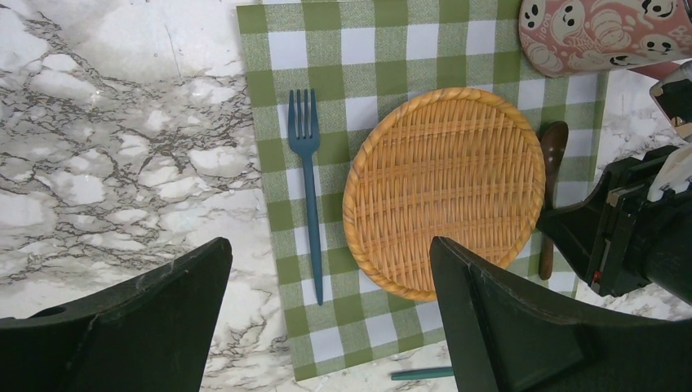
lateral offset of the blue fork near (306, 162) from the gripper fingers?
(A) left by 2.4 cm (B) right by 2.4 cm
A
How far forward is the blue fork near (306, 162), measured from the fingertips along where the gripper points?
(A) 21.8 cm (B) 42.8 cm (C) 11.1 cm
C
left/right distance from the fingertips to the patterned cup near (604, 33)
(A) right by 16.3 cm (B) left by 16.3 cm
A
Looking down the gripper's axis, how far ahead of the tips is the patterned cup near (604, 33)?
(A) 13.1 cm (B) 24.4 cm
A
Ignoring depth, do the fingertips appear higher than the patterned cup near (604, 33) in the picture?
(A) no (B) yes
A
